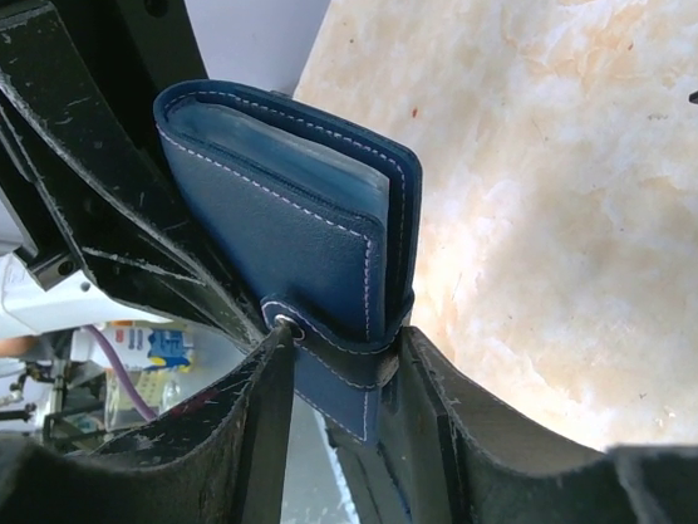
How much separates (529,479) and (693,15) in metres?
0.263

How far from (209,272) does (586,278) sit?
18.6 cm

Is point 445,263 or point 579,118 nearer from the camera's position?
point 579,118

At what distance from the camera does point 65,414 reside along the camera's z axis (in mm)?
2678

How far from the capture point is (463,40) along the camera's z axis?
36.5 centimetres

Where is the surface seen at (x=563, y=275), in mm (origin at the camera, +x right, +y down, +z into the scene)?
(109, 7, 273)

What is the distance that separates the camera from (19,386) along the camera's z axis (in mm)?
2765

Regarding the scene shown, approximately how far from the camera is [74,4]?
15.1 cm

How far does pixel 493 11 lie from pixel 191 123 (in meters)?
0.273

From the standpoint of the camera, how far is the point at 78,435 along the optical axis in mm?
2614

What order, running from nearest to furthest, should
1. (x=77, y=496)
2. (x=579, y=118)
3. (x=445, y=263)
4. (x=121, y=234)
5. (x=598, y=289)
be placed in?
(x=77, y=496), (x=121, y=234), (x=598, y=289), (x=579, y=118), (x=445, y=263)

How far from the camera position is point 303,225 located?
0.121 m

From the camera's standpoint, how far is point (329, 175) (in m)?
0.121

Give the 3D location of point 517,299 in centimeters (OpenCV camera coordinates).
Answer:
(9.3, 2.1, 29.7)

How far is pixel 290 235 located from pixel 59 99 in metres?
0.075

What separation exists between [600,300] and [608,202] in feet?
0.153

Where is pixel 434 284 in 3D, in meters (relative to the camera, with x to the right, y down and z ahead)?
(0.057, 0.015, 0.360)

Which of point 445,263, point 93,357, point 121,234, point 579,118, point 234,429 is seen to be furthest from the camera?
point 93,357

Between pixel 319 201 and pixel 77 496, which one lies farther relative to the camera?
pixel 319 201

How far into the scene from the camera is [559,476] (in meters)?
0.041

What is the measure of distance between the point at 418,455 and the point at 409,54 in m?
0.376

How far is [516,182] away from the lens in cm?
30.7

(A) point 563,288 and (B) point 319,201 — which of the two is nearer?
(B) point 319,201
